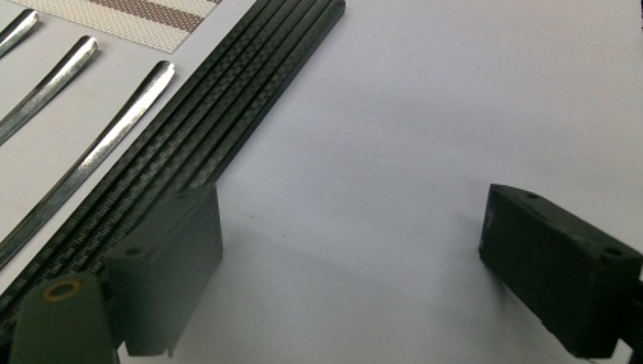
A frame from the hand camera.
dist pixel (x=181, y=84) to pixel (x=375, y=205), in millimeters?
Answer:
Somewhere around 92 millimeters.
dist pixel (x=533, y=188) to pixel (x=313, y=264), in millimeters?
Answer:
Somewhere around 78 millimeters.
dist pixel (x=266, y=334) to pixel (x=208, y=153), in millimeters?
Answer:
Somewhere around 61 millimeters.
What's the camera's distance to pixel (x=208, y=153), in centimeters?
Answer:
Around 11.3 centimeters.
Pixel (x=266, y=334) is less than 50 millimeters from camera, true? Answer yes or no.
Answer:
No.
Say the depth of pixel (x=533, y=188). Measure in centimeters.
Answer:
11.0 centimeters, roughly.
